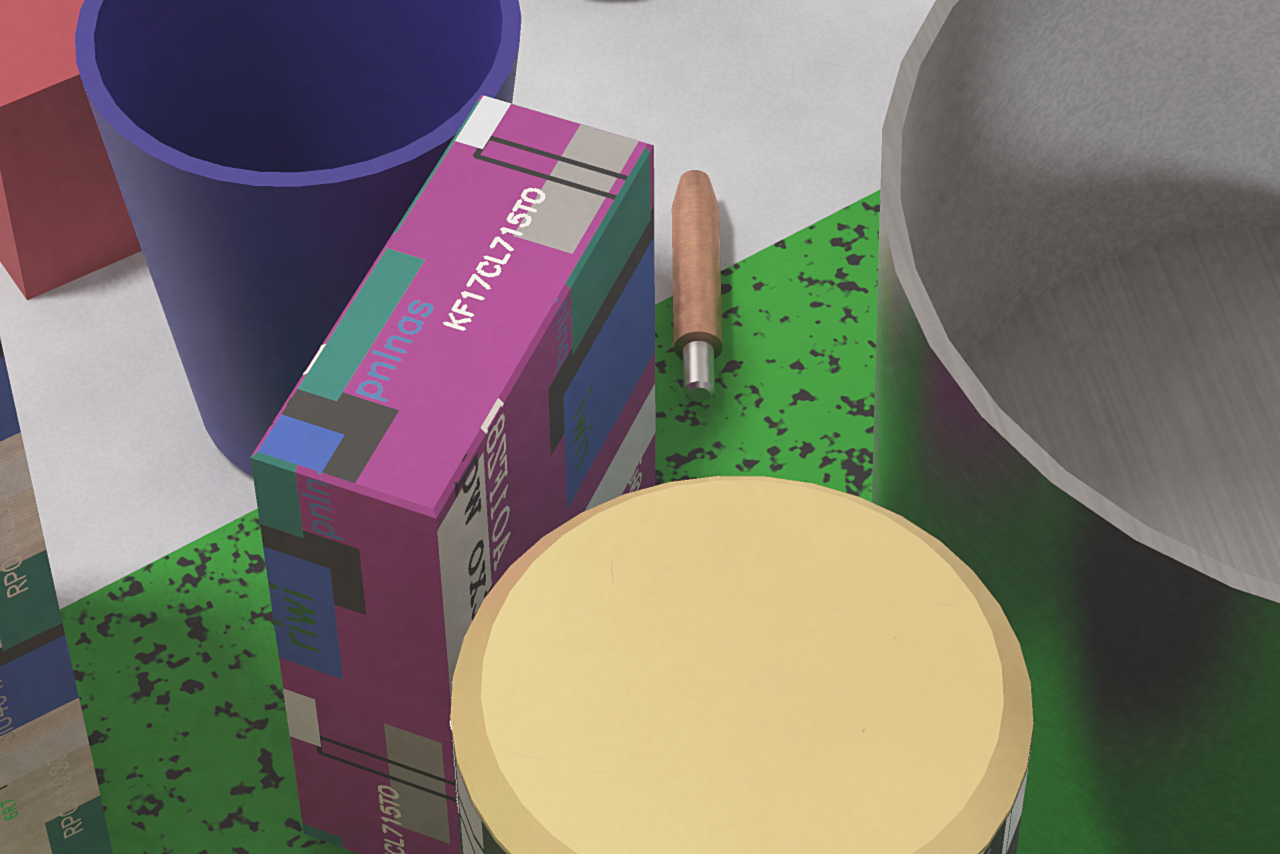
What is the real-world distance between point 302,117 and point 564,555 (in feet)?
0.567

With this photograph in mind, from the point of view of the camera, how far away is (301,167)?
613 millimetres

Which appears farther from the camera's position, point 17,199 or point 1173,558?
point 17,199

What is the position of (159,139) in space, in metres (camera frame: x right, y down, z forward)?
(-0.080, -0.048, 0.586)

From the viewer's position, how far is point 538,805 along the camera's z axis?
1.411 ft

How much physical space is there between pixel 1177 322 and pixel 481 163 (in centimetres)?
15.8

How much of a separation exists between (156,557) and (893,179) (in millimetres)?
155

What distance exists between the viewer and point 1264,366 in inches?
24.28

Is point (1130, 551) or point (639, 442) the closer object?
point (1130, 551)

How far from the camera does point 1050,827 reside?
0.541m

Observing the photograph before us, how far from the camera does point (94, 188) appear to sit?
627mm

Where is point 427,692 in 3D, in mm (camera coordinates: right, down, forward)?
(-31, 39, 513)

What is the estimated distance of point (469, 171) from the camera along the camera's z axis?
521 millimetres

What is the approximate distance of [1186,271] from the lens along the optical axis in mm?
632

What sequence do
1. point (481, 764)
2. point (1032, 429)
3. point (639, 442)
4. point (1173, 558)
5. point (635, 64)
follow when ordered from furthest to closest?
point (635, 64)
point (1032, 429)
point (639, 442)
point (1173, 558)
point (481, 764)

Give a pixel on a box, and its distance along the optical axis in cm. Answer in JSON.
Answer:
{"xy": [451, 451], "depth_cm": 48.6}

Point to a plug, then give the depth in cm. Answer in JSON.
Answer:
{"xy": [696, 283], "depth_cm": 62.4}

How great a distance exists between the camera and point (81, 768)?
519 mm

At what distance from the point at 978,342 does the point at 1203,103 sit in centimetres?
5.7
